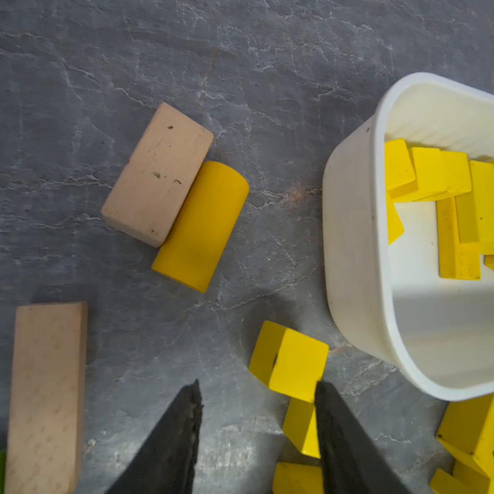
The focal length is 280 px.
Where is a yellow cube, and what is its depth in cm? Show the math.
Pixel: (288, 357)
Edges: (254, 349), (322, 374)
Size in the image = √((322 − 254)² + (374 − 349)²) = 72 px
Physical size ≈ 4.0 cm
Depth = focal length × physical size ÷ size in the image = 280 × 4.0 ÷ 72 = 15.6 cm
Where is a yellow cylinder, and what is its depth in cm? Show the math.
Pixel: (192, 249)
Edges: (177, 281), (230, 167)
Size in the image = √((230 − 177)² + (281 − 167)²) = 126 px
Physical size ≈ 6.0 cm
Depth = focal length × physical size ÷ size in the image = 280 × 6.0 ÷ 126 = 13.3 cm
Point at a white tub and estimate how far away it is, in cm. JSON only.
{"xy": [472, 338], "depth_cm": 22.4}
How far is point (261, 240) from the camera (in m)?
0.178
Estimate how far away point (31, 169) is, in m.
0.136
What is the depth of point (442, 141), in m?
0.217
